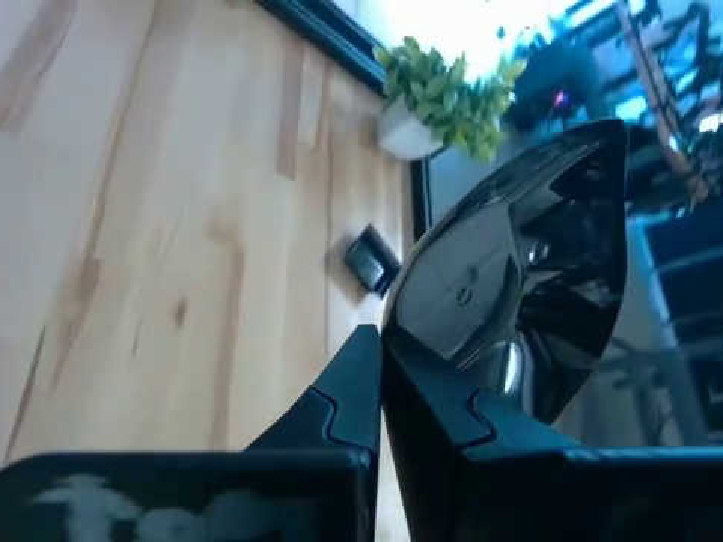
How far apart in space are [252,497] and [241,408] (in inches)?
13.87

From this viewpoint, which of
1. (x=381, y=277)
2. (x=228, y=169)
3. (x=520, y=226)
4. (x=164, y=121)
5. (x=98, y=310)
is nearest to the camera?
(x=520, y=226)

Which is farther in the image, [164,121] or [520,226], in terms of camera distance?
[164,121]

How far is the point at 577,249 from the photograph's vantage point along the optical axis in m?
0.14

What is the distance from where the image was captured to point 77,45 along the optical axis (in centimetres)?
35.7

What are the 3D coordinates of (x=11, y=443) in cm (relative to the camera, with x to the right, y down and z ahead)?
(-19.0, 9.4, 25.7)

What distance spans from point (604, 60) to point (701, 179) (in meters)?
1.03

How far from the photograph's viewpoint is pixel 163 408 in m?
0.32

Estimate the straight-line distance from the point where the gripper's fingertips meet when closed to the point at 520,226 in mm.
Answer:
53

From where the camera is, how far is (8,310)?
27.5 centimetres

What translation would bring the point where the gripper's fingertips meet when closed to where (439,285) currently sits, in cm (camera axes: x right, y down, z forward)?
(1.3, -1.4, 1.8)

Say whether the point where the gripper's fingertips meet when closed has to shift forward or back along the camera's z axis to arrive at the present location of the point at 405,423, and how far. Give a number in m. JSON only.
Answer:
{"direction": "back", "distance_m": 0.026}

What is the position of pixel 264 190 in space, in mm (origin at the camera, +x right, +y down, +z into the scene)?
(-90, -74, 449)

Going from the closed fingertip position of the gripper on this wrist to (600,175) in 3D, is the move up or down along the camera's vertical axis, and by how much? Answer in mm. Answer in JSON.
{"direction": "up", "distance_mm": 42}

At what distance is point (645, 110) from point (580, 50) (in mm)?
591

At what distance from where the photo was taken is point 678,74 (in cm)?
337.9

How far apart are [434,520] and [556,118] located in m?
3.80

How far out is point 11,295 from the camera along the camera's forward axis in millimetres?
278

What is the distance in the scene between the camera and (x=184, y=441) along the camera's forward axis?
1.069ft

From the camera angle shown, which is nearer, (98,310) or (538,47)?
(98,310)

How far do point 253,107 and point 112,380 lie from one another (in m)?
0.29

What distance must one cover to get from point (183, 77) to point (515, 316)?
0.39 m

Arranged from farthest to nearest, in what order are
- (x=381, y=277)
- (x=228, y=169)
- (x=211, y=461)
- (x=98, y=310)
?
(x=381, y=277)
(x=228, y=169)
(x=98, y=310)
(x=211, y=461)

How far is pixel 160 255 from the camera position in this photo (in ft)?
1.17

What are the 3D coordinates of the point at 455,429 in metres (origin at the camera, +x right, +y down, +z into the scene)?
(0.012, 0.020, 0.063)

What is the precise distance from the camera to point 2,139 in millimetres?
299

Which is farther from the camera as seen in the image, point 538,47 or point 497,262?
point 538,47
